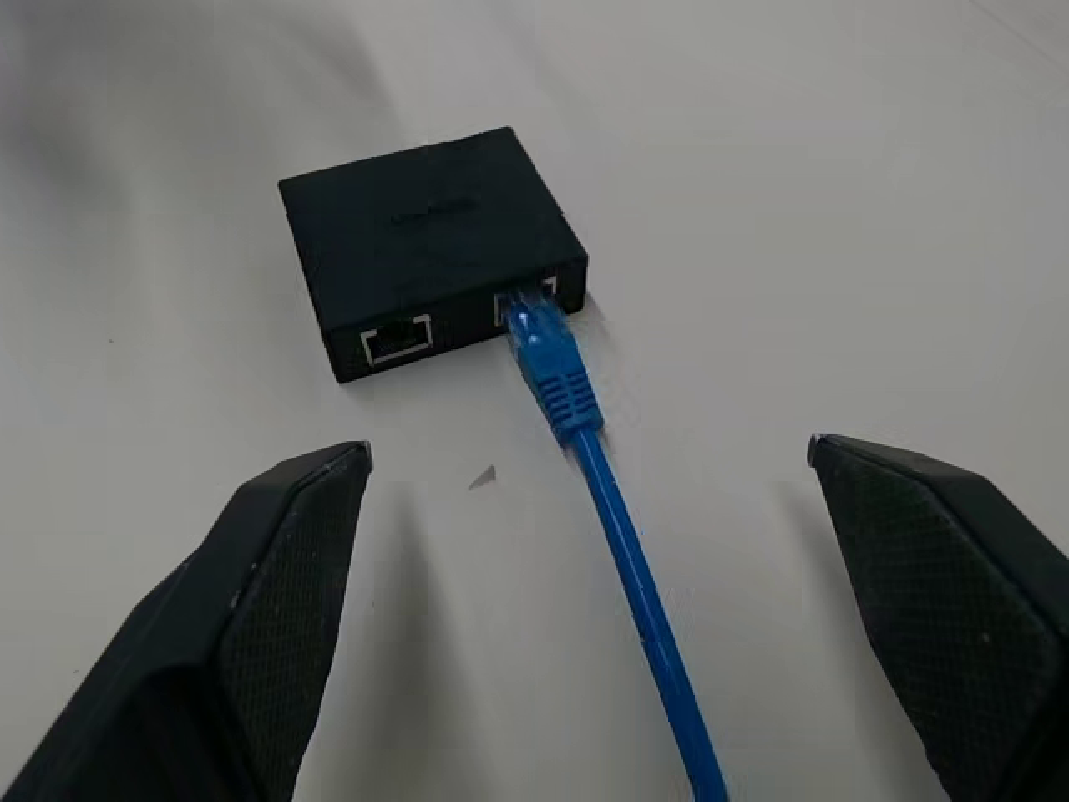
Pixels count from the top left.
**Question:** How far should the jaws open to grab the small black box located at (413, 238)? Use cm. Tell me briefly.
**Answer:** 5.7 cm

